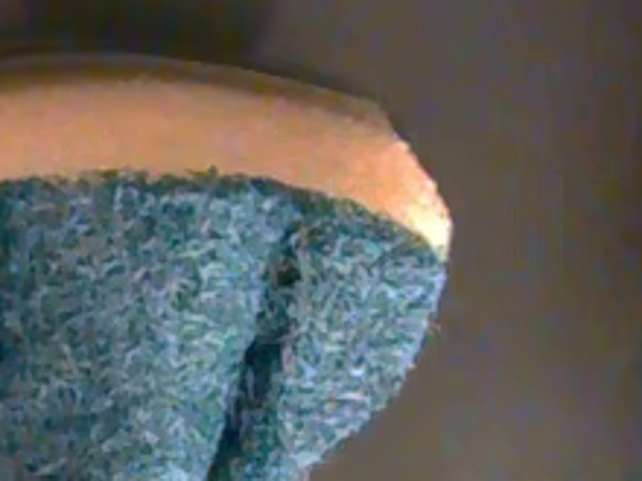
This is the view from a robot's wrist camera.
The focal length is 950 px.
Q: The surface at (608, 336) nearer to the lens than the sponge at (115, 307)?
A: no
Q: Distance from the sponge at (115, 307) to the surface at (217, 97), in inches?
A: 0.8
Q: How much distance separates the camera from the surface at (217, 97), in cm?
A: 7.8
